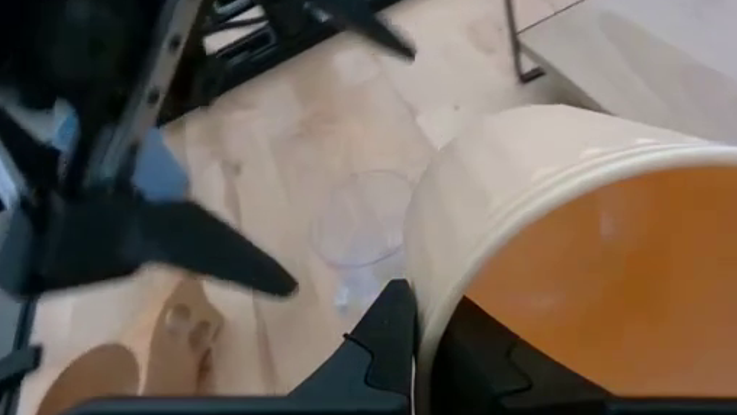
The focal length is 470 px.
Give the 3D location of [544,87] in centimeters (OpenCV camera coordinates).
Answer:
(15.5, -10.5, 41.1)

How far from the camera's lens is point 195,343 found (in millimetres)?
342

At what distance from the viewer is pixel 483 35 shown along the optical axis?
1.589 ft

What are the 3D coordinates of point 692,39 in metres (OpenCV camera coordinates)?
(0.228, -0.118, 0.327)

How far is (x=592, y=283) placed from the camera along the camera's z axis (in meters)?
0.159

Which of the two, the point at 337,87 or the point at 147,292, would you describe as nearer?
the point at 147,292

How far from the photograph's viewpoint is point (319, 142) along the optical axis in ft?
1.537

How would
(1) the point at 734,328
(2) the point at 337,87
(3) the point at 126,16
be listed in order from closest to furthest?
(1) the point at 734,328
(3) the point at 126,16
(2) the point at 337,87

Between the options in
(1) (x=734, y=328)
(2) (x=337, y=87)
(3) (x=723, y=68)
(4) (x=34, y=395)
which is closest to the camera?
(1) (x=734, y=328)

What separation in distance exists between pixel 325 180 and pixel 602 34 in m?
0.256

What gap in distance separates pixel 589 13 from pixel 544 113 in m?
0.319

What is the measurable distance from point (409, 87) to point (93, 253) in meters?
0.372

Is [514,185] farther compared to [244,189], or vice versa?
[244,189]

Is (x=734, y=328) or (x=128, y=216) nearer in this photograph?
(x=734, y=328)

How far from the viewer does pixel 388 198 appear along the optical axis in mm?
392

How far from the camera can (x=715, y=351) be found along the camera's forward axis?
0.419ft

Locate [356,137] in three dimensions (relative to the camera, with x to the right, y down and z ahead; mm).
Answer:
(-12, -68, 454)

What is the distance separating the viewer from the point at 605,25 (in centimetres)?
36.5

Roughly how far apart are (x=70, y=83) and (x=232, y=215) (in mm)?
305

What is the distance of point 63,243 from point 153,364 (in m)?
0.174

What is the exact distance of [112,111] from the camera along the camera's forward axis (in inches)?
6.05

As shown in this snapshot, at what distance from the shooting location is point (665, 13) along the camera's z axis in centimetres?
35.1
